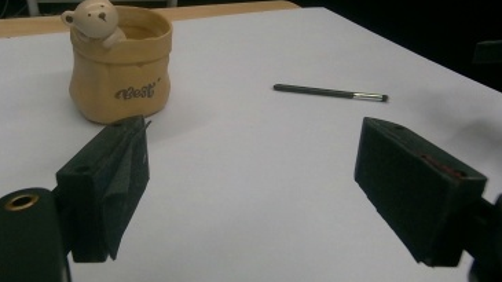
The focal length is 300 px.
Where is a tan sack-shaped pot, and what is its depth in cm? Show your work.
Position in the image: (120, 80)
Endpoints: (75, 63), (167, 66)
Span in pixels = √((167 - 75)² + (66 - 63)²) = 92 px
Real span ≈ 7.1 cm
Depth = focal length · real span / span in pixels = 300 · 7.1 / 92 = 23.2 cm
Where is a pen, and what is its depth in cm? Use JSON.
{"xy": [286, 88], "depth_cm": 35.0}
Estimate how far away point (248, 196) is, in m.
0.223
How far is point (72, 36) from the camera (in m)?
0.218
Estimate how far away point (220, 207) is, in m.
0.210
